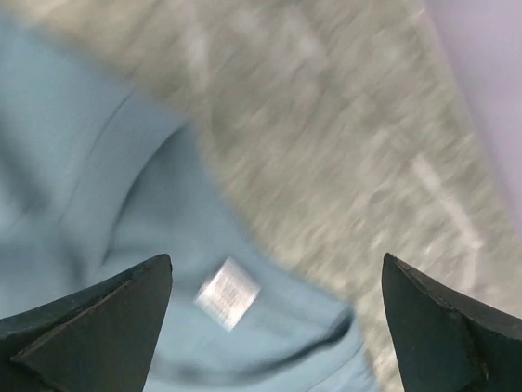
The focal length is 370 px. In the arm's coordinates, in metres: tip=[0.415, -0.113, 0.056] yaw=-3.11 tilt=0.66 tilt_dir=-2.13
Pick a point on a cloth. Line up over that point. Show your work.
Cloth: pixel (97, 184)
Going straight down, the gripper lands at: (244, 229)
Offset right in the picture: about -0.063 m
Offset up in the picture: about 0.030 m
Picture right, in the arm's axes = (cos(yaw), sin(yaw)) = (cos(-3.11), sin(-3.11)) = (-1.000, -0.032)
Picture up, in the arm's axes = (-sin(yaw), cos(yaw)) = (0.032, -1.000)
Move = offset right * picture right + offset up * picture up = -0.063 * (-1.000, -0.032) + 0.030 * (0.032, -1.000) = (0.064, -0.028) m
Target = tip + move = (0.415, -0.113) + (0.064, -0.028) = (0.479, -0.141) m
Length of the move = sqrt(0.064^2 + (-0.028)^2) = 0.070 m
Lined up to begin with (within 0.02 m)? 0.070 >= 0.02, so no
